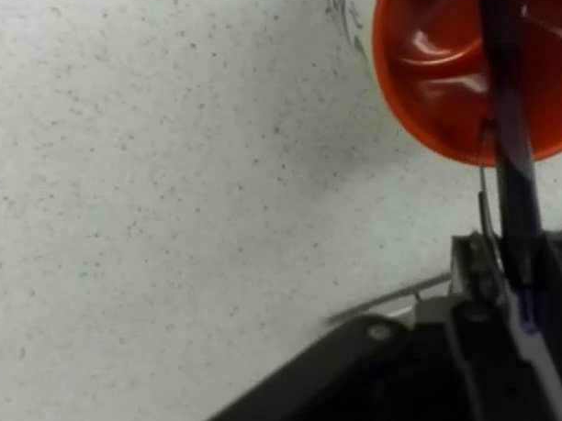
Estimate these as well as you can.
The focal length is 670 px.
Q1. Please identify which of the point at (93, 131) and the point at (251, 325) is nearest the camera.
A1. The point at (93, 131)

Q2. Please identify which of the dark pen located at (514, 181) and the point at (41, 73) is nearest the camera.
A2. The dark pen located at (514, 181)

Q3. Please identify which of the point at (270, 11) and the point at (310, 274) is nearest the camera.
A3. The point at (270, 11)

Q4. Distance of the point at (249, 171) from the lens? (in cm)
A4. Approx. 30.0cm

